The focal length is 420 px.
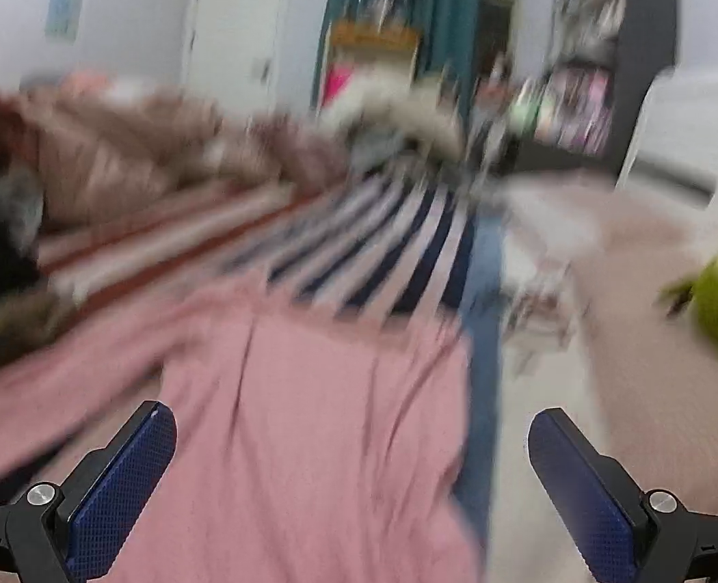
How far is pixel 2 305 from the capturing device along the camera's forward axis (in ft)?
1.043

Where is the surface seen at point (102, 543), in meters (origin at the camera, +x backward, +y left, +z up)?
(-0.064, 0.053, -0.052)

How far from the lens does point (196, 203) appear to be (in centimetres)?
93.3

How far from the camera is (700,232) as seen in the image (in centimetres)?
74.6

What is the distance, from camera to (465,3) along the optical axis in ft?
7.657

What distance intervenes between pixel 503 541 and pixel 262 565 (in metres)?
0.172

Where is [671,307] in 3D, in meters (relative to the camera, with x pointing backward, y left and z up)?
(-0.474, -0.439, -0.024)

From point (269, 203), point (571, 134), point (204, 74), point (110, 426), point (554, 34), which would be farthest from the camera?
point (204, 74)

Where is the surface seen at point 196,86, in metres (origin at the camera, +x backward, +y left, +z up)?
(-3.062, 1.356, 1.724)

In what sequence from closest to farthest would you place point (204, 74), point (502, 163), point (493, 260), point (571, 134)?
1. point (493, 260)
2. point (571, 134)
3. point (502, 163)
4. point (204, 74)

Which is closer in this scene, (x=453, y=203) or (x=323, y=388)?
(x=323, y=388)

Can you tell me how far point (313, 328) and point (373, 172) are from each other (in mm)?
1512

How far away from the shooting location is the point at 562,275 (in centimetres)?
77.9

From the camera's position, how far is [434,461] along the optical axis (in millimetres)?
291

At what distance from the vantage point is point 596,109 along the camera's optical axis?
171.9 centimetres

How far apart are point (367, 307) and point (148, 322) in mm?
296

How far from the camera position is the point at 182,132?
934mm

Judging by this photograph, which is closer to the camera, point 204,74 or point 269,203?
point 269,203

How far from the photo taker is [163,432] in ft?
0.328

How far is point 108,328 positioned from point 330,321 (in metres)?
0.270

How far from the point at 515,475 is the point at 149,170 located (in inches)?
35.25

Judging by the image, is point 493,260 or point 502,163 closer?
point 493,260
